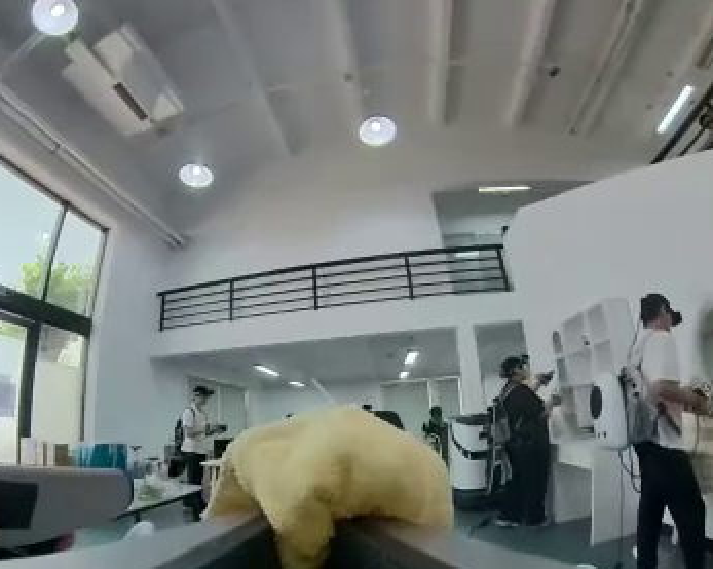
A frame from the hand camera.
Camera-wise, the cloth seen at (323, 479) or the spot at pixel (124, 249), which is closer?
The cloth seen at (323, 479) is closer to the camera.
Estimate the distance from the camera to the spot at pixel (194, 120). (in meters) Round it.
Roughly 4.6m from the viewpoint.
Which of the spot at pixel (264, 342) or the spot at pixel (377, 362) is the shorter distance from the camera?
It looks like the spot at pixel (264, 342) is nearer.
